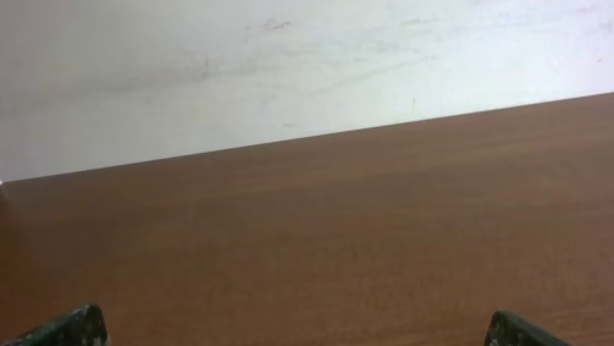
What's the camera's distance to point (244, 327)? Its depth is about 315 mm.
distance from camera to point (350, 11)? I'd say 549 mm.
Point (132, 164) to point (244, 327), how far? About 437 mm.
